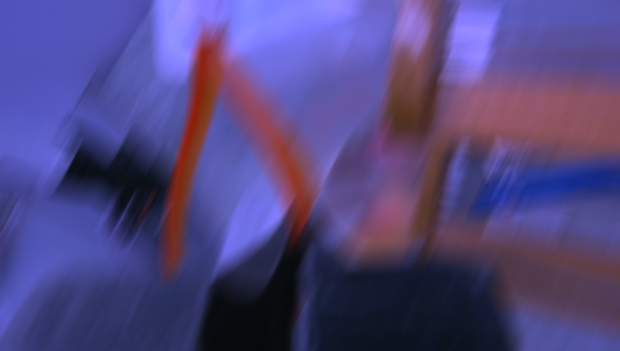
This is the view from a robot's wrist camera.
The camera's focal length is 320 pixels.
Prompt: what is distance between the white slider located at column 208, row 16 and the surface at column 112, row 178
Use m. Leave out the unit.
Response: 0.428

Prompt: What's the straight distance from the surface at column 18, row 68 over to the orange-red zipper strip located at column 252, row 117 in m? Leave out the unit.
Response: 0.698

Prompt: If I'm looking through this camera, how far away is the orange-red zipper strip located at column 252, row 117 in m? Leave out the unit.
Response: 0.106

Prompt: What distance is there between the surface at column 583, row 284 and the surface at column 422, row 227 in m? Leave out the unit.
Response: 0.210

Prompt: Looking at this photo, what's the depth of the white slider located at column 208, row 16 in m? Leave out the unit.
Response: 0.113

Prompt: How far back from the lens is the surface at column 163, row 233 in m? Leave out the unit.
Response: 0.511

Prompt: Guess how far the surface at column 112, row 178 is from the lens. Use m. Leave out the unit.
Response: 0.452

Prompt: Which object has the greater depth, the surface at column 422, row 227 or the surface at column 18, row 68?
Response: surface at column 18, row 68

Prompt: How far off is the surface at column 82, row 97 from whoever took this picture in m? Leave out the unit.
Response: 0.663

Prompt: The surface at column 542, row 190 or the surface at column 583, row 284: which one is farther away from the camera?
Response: surface at column 583, row 284

